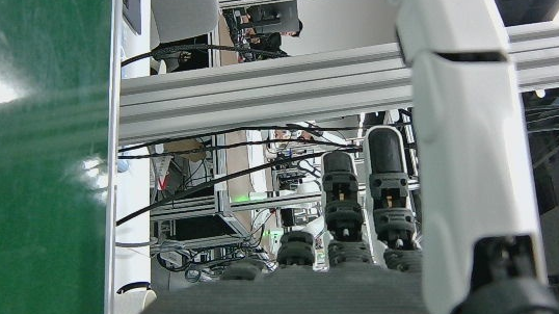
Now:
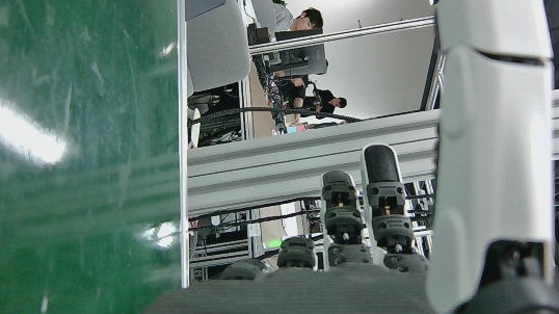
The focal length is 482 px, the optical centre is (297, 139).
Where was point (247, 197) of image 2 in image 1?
[190, 125]
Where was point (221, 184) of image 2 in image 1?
[165, 112]
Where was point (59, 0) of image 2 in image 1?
out of view
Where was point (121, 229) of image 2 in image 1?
[33, 117]
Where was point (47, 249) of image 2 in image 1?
out of view
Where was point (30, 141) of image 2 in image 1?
out of view
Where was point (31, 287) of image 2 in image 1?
out of view
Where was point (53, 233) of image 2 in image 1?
out of view
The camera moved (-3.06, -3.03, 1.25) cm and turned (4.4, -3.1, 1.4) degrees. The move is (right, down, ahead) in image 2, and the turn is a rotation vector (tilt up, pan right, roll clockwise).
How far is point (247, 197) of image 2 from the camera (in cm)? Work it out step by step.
In image 1: (190, 125)
Lens distortion: small
Without the rotation = (190, 125) rotated by (-4.4, 3.1, -1.4) degrees = (217, 164)
Disparity in y = 164 - 197 = -33 px
Pixels from centre = 164 - 139 = 25 px
Depth = (focal length * move down - pixels from centre * move ahead) / disparity = (482 * (-3.03) - 25 * 1.25) / (-33) = (-1460.46 - 31.25) / (-33) = -1491.71 / (-33) = 45.2 cm
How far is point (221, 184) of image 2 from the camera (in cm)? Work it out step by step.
In image 1: (165, 112)
Lens distortion: small
Without the rotation = (165, 112) rotated by (-4.4, 3.1, -1.4) degrees = (193, 152)
Disparity in y = 152 - 184 = -32 px
Pixels from centre = 152 - 139 = 13 px
Depth = (focal length * move down - pixels from centre * move ahead) / disparity = (482 * (-3.03) - 13 * 1.25) / (-32) = (-1460.46 - 16.25) / (-32) = -1476.71 / (-32) = 46.1 cm
